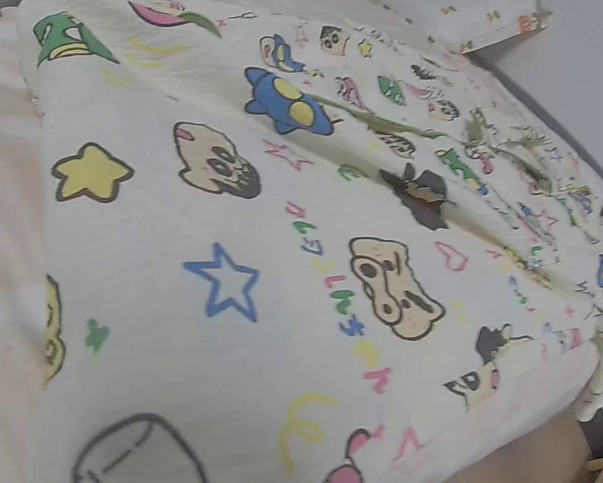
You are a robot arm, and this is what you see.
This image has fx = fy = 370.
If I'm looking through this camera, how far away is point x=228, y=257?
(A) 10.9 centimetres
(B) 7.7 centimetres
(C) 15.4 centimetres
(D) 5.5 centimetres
(A)
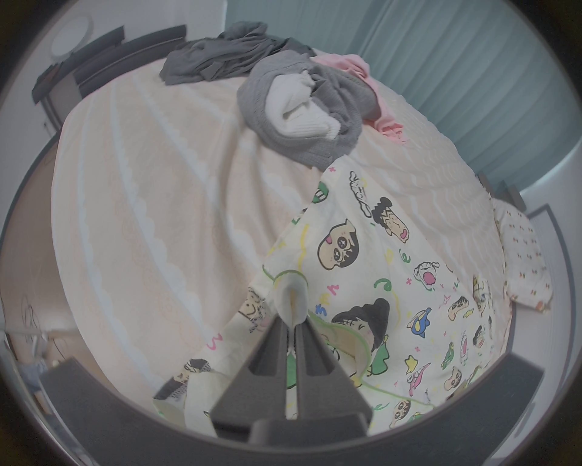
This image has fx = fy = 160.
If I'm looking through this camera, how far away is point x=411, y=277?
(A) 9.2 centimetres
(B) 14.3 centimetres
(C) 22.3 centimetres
(B)
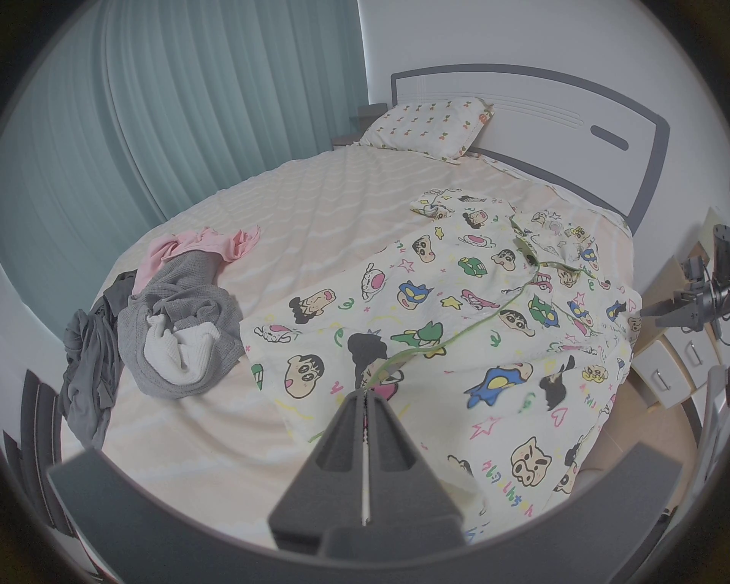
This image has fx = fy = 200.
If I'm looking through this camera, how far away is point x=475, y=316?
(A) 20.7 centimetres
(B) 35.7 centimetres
(A)
